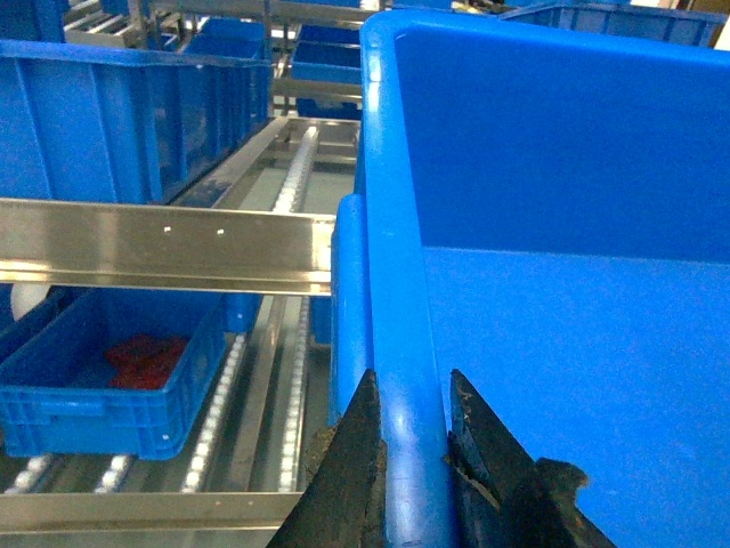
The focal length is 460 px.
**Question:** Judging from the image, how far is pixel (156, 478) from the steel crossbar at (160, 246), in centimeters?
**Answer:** 57.9 cm.

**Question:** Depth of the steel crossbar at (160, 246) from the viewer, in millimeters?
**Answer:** 480 mm.

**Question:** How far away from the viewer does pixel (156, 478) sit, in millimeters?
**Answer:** 858 mm.

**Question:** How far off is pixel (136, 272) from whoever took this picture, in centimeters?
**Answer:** 48.7 cm.

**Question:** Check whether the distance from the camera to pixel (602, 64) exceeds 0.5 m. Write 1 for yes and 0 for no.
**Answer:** 0

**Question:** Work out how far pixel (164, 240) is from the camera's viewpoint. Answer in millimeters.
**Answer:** 478 mm.

